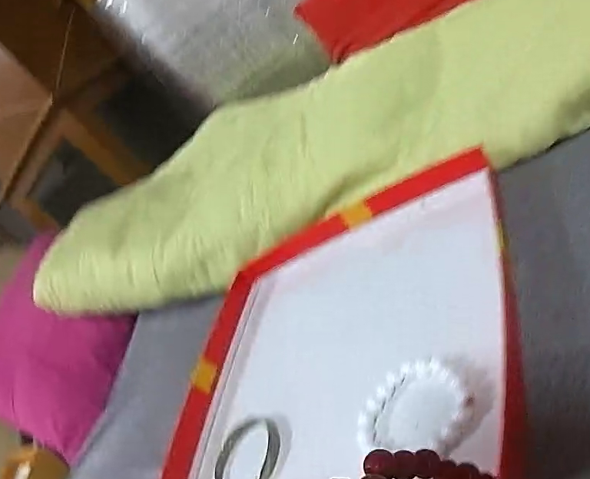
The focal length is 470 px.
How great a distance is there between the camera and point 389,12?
2.584 feet

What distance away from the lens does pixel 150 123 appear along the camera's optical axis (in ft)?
3.657

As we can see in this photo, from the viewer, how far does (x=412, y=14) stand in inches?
29.88

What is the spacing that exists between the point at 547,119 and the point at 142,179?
2.943 feet

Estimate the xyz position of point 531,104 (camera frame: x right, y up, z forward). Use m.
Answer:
(0.173, 0.114, 0.322)

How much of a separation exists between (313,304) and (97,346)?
417 mm

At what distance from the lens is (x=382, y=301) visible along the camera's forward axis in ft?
1.043

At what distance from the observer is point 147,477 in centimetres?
38.5

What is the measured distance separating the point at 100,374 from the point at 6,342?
0.216 meters

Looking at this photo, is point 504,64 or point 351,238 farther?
point 351,238

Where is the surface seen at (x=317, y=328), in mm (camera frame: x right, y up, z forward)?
(17, -67, 350)

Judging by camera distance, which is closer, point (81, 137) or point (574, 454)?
point (574, 454)

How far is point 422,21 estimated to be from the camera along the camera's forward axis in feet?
2.442

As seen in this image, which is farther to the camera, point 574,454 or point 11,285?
point 11,285

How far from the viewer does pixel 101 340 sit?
649 millimetres

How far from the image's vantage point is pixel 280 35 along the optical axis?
96.8 cm

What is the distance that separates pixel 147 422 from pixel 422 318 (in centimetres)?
33.2
